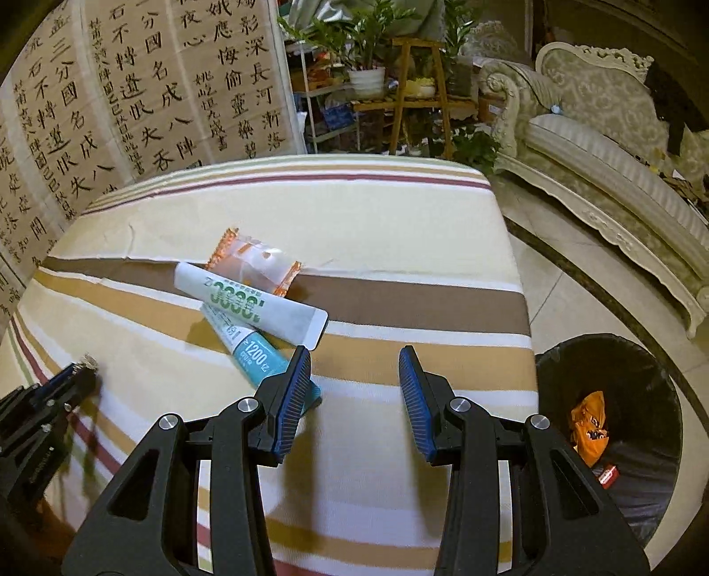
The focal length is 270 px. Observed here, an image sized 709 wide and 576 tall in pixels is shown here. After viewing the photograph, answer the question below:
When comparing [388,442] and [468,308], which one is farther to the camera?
[468,308]

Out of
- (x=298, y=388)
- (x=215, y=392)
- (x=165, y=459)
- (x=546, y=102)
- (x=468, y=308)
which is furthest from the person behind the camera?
(x=546, y=102)

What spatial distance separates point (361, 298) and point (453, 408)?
90mm

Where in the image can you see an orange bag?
(590, 426)

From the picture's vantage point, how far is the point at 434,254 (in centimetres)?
17.3

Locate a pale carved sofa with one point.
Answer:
(612, 146)

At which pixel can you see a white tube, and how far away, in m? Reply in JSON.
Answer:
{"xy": [248, 304], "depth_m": 0.138}

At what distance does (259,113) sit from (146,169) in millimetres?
434

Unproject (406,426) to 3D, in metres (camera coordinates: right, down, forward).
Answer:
(0.022, 0.062, 0.109)

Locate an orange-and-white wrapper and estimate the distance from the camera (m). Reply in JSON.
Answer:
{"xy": [255, 262], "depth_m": 0.154}

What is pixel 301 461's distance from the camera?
102 mm

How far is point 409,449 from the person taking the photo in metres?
0.102

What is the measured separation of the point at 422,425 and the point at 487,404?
5.4cm

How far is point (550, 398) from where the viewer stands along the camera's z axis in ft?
0.620

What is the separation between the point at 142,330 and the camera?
0.498 feet

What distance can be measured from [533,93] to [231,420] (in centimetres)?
159.0

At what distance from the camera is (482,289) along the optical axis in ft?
0.498

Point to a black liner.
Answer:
(621, 421)

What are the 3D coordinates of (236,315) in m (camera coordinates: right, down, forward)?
(-0.065, 0.016, 0.138)

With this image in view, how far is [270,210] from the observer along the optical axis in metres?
0.222

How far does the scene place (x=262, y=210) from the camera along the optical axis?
0.734ft

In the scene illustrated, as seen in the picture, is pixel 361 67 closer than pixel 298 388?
No

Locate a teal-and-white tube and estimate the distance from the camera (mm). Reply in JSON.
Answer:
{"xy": [257, 355], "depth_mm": 129}
